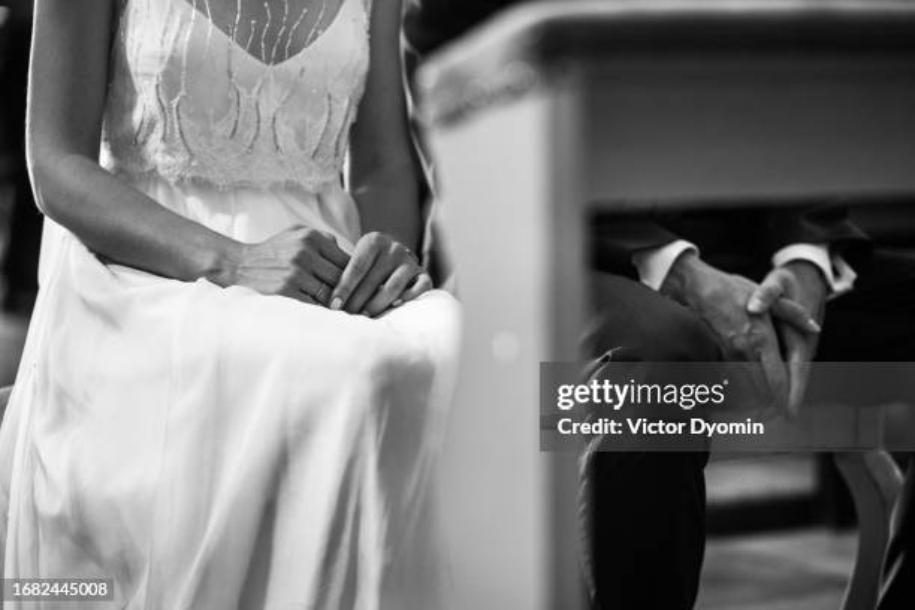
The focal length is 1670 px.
the white shirt cuff located at (823, 262) depth from viewpoint: 1.57 m
range the spot at pixel (166, 142) to the white shirt cuff located at (823, 262): 0.62 m
the spot at pixel (817, 278)/the spot at pixel (788, 72) closer to camera: the spot at pixel (788, 72)
depth to the spot at pixel (166, 142): 1.48 m
